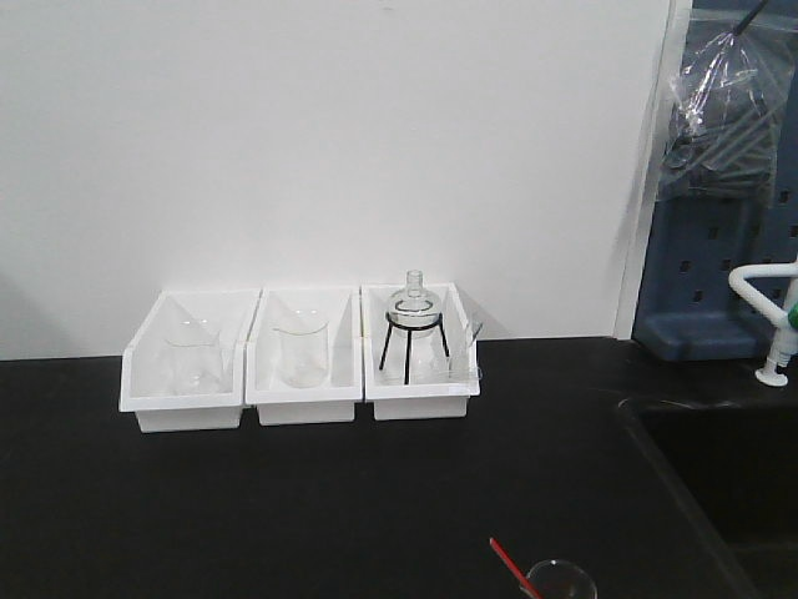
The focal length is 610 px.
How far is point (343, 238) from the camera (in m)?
0.968
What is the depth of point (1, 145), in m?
0.866
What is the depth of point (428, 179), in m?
0.943
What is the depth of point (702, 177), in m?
0.877
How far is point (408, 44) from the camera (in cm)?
86.0
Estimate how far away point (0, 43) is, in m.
0.816
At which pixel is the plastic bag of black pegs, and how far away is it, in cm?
(732, 77), 86.1 cm
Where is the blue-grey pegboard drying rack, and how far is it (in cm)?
(688, 310), 104.9 cm
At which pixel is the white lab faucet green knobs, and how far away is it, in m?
(766, 308), 0.771 m
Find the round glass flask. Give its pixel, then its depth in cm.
(413, 312), 87.5 cm
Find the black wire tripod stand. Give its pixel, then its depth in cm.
(409, 330), 86.7 cm
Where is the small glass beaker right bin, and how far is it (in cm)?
(463, 367), 84.0 cm
